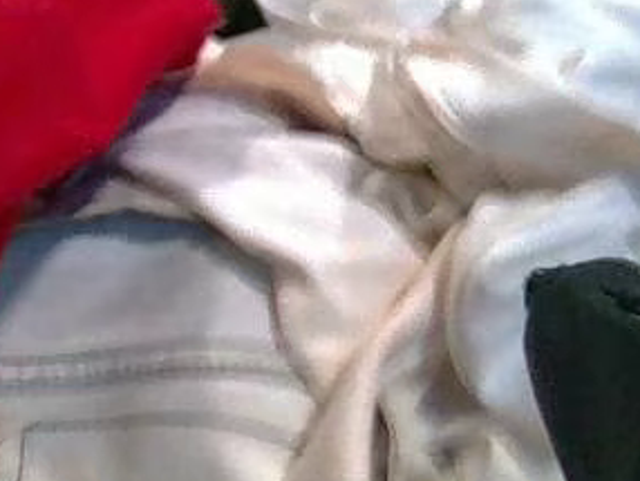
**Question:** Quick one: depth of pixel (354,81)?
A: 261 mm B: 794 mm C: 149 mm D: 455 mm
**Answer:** A

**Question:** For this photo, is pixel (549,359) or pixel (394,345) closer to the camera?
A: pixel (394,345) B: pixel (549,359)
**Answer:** B

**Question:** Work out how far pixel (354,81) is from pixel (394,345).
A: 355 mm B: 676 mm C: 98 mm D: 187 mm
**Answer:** C

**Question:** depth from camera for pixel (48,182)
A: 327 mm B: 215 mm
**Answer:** B

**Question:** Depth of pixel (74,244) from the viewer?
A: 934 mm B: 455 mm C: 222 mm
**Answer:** C

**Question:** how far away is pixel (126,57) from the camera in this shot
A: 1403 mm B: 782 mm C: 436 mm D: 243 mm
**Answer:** D

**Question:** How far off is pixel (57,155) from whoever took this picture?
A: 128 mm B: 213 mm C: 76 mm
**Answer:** B

